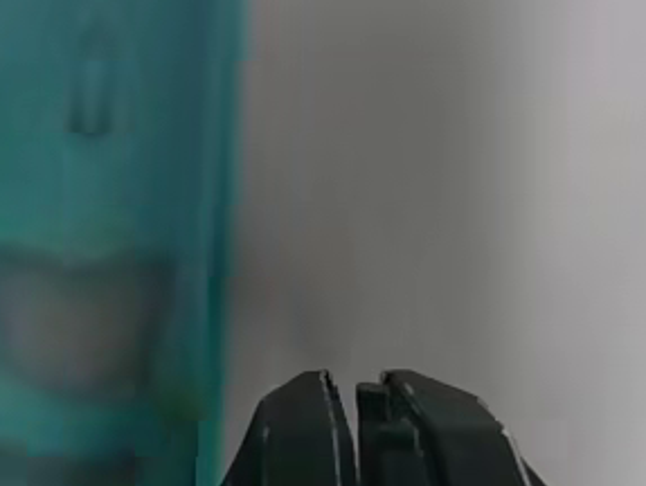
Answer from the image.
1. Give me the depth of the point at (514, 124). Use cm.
11.6 cm
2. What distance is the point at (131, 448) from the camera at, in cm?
9.6 cm
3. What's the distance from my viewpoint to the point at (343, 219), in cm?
11.3 cm
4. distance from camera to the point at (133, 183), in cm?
10.4 cm
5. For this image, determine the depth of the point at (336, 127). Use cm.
11.4 cm
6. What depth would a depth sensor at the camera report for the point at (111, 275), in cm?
10.0 cm
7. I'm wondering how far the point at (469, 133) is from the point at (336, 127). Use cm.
1.7 cm
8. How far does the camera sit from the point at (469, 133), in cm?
11.6 cm
